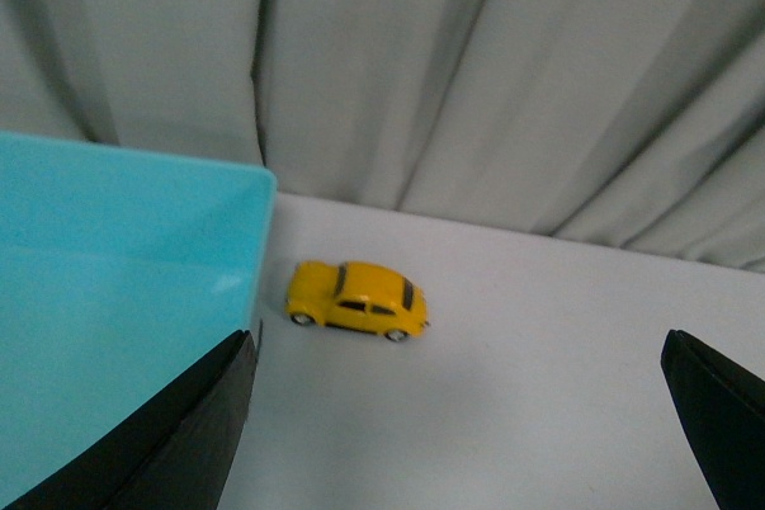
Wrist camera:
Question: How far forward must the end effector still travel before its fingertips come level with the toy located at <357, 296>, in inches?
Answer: 8 in

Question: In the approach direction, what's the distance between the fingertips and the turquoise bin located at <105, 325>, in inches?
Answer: 7 in

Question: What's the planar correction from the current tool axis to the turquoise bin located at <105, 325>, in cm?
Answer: 21 cm left; 15 cm down

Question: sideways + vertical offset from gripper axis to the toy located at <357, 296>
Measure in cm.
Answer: 4 cm left; 15 cm down

